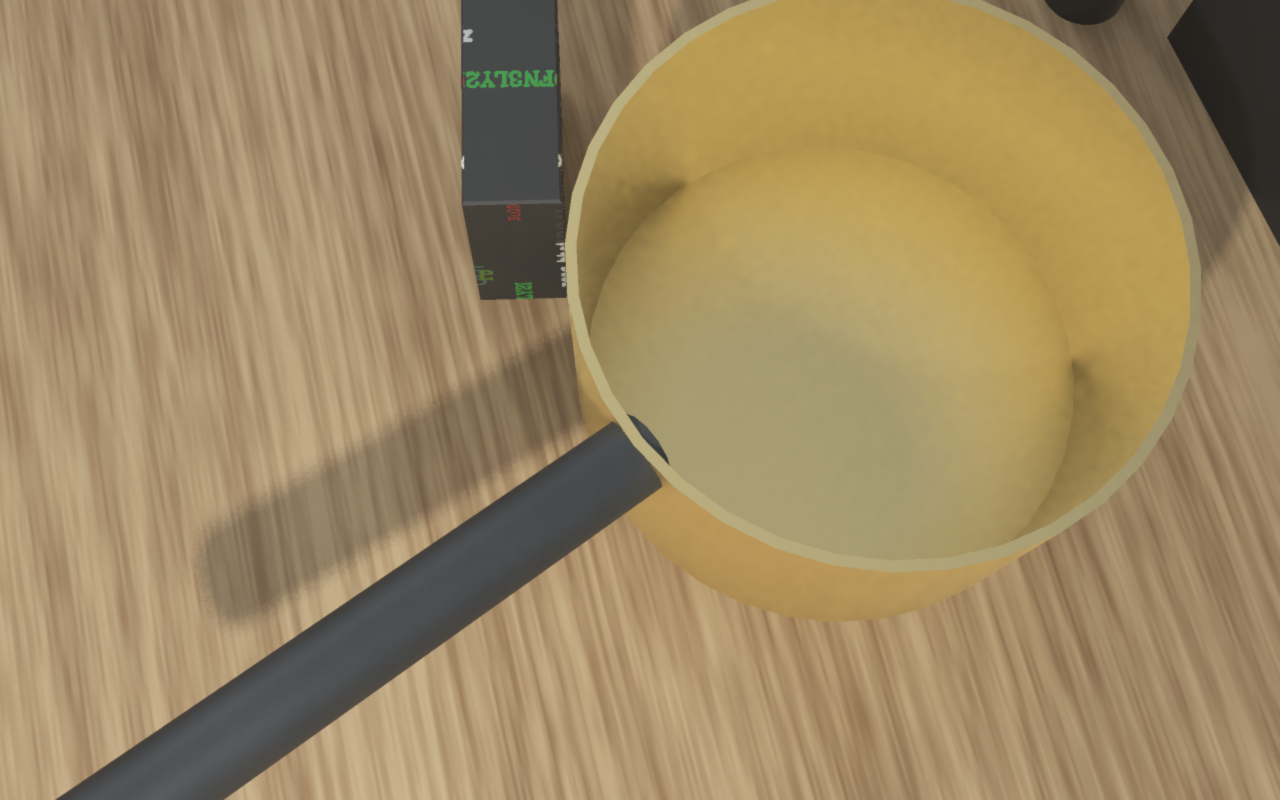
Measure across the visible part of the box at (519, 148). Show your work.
Real span ≈ 2.8 cm
Edges: (462, 150), (562, 147)
Span in the image = √((562 - 462)² + (150 - 147)²) = 100 px
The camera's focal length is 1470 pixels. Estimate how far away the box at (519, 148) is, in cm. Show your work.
Distance = focal length · real span / span in the image = 1470 · 2.8 / 100 = 41.2 cm
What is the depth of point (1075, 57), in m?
0.410
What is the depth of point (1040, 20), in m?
0.523
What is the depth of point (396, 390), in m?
0.474
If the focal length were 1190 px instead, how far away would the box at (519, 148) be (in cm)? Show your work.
Distance = focal length · real span / span in the image = 1190 · 2.8 / 100 = 33.3 cm
